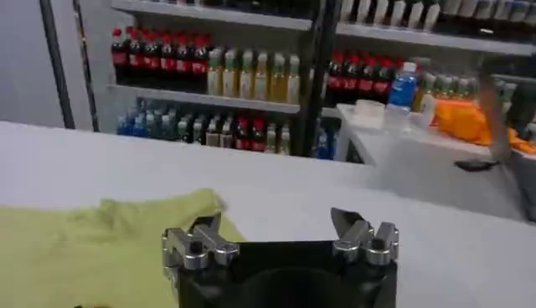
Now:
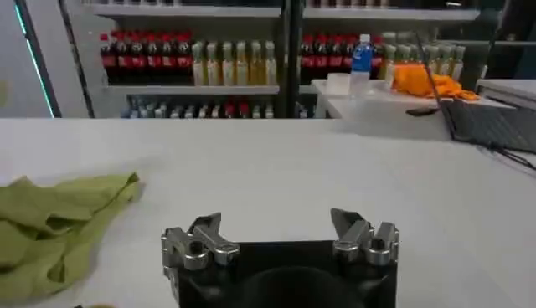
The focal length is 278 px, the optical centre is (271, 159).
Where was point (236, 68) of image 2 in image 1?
[255, 80]
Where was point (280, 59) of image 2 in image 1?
[305, 77]
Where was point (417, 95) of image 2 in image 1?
[464, 140]
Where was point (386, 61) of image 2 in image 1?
[423, 91]
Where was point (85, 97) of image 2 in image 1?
[89, 95]
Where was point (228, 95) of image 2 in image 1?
[243, 109]
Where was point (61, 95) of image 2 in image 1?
[72, 87]
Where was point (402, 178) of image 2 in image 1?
[471, 290]
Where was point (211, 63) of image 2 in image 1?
[228, 72]
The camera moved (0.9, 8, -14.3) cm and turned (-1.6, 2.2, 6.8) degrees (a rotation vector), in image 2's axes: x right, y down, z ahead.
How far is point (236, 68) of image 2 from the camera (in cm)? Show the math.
Match in image 1: (255, 80)
Lens distortion: small
Without the rotation = (255, 80) rotated by (1.6, -2.2, -6.8) degrees = (234, 74)
Shift in y = 74 - 68 = 6 px, too small to triangulate
Estimated depth ≈ 138.9 cm
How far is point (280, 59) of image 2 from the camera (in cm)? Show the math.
Match in image 1: (305, 77)
Lens distortion: small
Without the rotation = (305, 77) rotated by (1.6, -2.2, -6.8) degrees = (284, 66)
Shift in y = 66 - 59 = 7 px, too small to triangulate
Estimated depth ≈ 135.6 cm
